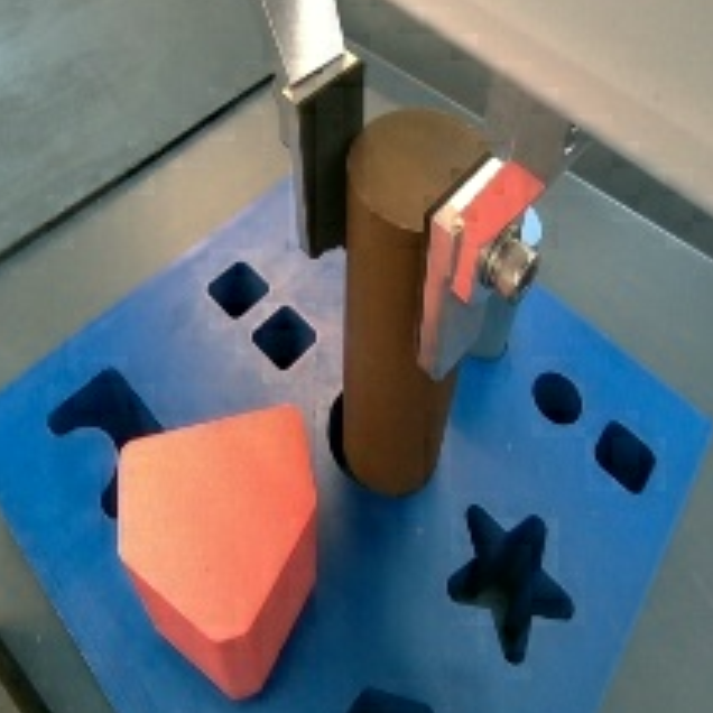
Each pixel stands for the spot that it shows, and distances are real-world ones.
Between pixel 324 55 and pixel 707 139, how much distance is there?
0.091 m

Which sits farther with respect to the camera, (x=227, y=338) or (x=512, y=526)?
(x=227, y=338)

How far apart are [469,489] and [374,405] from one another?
0.059 m

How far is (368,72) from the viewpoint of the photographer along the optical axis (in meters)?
0.460

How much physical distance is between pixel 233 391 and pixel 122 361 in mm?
50

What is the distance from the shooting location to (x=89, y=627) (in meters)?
0.171

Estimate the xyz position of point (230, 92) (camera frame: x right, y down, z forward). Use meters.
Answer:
(-0.098, -0.154, 0.415)

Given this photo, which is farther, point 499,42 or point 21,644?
point 21,644

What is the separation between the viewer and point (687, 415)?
0.770 ft

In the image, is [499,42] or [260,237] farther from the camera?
[260,237]

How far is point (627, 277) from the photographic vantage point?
13.94 inches

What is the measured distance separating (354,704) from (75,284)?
25.2cm

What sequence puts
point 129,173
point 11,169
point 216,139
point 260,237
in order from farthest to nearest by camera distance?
point 216,139, point 129,173, point 11,169, point 260,237

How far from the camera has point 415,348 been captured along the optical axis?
0.151 m

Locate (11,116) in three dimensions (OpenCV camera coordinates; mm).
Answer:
(-211, -110, 324)

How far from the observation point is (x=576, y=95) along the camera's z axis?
2.87 inches

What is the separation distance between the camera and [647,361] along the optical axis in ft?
1.042

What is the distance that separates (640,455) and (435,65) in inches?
12.30

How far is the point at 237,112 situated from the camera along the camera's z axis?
0.416 meters

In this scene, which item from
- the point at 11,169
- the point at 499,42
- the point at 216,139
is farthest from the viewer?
the point at 216,139

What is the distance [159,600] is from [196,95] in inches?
13.18

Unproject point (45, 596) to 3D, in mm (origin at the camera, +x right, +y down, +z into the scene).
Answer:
(-135, 78, 223)

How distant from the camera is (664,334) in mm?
330
